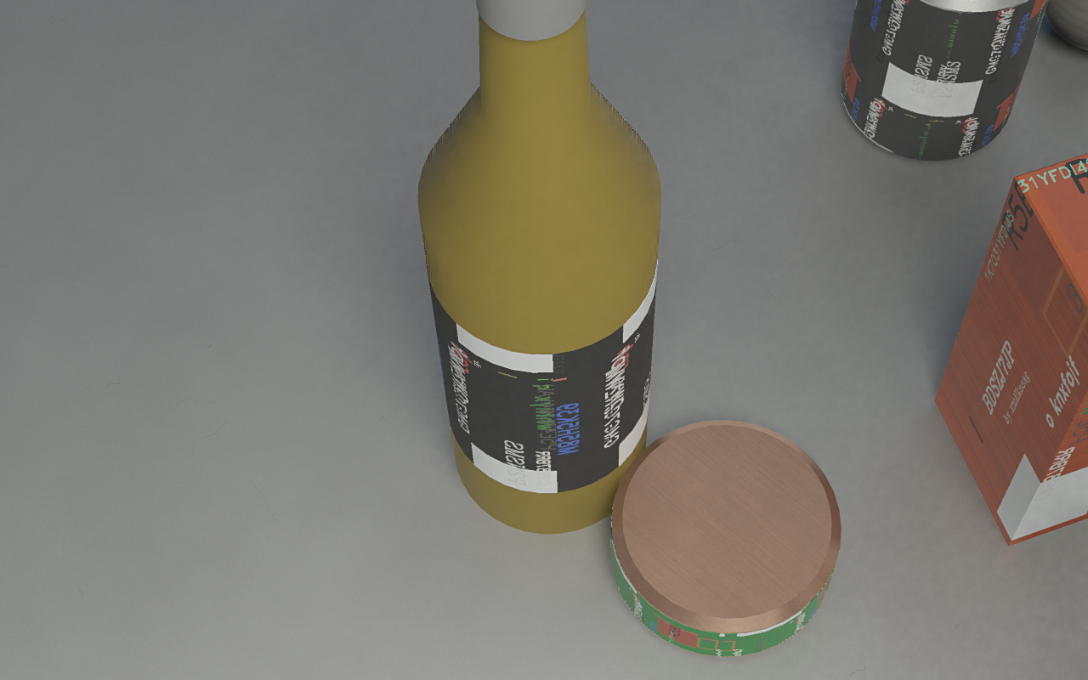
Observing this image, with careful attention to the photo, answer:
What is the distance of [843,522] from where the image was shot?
748 millimetres

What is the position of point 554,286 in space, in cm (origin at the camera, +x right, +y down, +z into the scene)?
(0.3, -1.6, 58.1)

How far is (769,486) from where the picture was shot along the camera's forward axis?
28.24 inches

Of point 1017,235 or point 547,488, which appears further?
point 547,488

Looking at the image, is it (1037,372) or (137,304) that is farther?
(137,304)

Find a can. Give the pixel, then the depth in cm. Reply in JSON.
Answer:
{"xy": [724, 538], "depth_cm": 70.8}

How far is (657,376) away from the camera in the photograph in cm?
77.9

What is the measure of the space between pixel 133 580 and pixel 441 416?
0.444 feet

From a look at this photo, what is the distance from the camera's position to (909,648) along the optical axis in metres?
0.72

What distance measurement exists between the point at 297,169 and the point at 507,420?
21.5 centimetres

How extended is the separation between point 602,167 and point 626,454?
177 millimetres

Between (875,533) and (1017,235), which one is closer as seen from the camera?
(1017,235)

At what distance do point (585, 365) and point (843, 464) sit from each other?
17.3cm

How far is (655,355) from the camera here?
0.78 meters

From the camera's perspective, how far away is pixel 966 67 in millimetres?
761

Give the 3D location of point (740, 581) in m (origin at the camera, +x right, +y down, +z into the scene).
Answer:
(0.071, 0.088, 0.700)

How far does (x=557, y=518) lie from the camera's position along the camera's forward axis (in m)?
0.73

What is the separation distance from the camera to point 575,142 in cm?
55.3
